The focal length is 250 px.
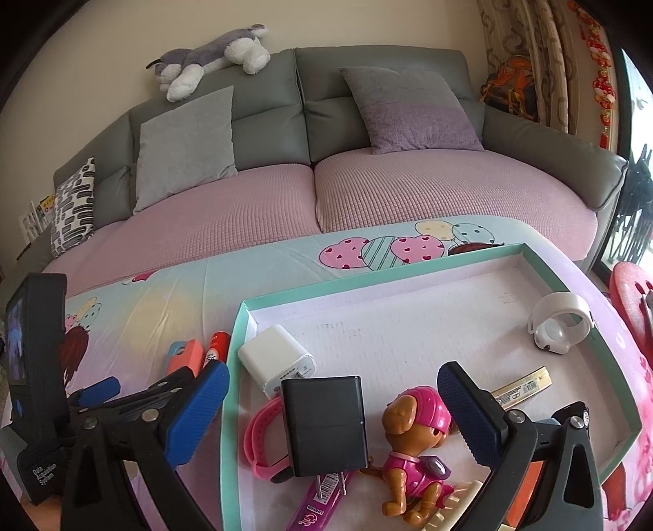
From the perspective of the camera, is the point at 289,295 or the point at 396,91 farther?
the point at 396,91

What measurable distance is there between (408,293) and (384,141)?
594 millimetres

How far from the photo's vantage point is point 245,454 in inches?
4.95

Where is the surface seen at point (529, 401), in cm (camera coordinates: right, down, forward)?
(14.3, 8.2, 12.5)

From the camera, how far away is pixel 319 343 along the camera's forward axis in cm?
19.9

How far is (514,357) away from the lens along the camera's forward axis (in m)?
0.154

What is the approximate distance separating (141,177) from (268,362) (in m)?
0.867

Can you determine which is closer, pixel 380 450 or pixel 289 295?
pixel 380 450

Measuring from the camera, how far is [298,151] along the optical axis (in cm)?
78.6

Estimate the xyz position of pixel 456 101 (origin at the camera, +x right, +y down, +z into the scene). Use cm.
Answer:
(44.8, -66.4, 62.6)

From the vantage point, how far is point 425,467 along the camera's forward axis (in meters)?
0.099

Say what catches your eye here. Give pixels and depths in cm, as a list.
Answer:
- pink toy dog (416, 445): 10.7 cm
- teal tray (408, 269): 21.0 cm

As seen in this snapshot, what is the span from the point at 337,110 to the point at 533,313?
85.7cm

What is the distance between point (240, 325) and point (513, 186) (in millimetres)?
592

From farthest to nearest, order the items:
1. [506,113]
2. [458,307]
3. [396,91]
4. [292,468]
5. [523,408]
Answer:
[506,113] → [396,91] → [458,307] → [523,408] → [292,468]

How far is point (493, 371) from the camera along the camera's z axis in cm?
15.2

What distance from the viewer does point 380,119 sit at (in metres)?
0.613

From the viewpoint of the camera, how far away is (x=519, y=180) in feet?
1.444
